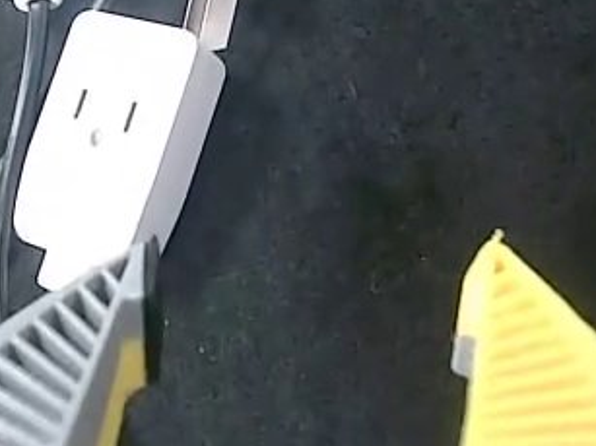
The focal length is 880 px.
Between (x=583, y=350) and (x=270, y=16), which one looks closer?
(x=583, y=350)

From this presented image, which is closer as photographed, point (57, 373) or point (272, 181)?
point (57, 373)

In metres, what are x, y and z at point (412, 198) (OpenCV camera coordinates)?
(0.022, -0.005, 0.174)

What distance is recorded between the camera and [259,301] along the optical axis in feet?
0.579

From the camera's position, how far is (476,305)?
0.128 metres

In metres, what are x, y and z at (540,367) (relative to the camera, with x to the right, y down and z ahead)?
(0.029, 0.017, 0.113)

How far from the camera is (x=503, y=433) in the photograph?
0.340 ft

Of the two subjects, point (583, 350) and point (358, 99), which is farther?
point (358, 99)

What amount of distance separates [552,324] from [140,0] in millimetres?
124

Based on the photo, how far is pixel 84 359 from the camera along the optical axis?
0.103m

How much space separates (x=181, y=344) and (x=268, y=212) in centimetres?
3.2

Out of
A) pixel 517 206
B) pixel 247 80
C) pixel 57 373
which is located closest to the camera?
pixel 57 373

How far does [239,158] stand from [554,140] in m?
0.061

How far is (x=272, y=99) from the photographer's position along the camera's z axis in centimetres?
18.7

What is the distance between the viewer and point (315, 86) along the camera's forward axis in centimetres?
18.5

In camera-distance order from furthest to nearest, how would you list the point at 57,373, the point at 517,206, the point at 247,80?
the point at 247,80 > the point at 517,206 > the point at 57,373

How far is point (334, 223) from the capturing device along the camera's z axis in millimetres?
176

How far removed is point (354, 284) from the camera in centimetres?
17.2

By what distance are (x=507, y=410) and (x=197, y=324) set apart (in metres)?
0.084

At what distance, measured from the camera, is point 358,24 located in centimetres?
18.6

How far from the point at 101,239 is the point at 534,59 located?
3.56 inches

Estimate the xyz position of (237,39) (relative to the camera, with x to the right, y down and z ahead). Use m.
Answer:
(-0.013, -0.040, 0.192)
